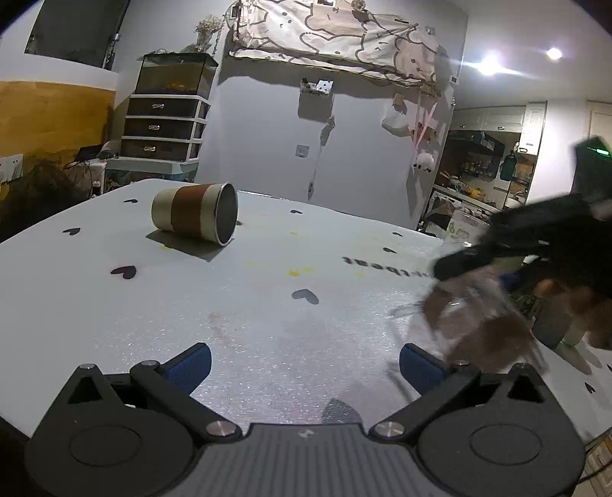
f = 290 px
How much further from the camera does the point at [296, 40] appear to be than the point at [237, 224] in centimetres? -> 46.4
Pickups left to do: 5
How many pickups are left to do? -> 5 pickups
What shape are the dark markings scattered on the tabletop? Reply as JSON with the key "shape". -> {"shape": "heart"}
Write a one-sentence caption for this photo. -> A cup lies on its side on a white table as a blurred black gripper reaches in from the right.
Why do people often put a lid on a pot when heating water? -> A lid traps heat, so the water boils sooner.
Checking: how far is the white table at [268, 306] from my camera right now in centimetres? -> 25.6
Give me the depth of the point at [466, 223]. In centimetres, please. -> 34.3
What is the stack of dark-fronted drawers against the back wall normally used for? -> Storing things
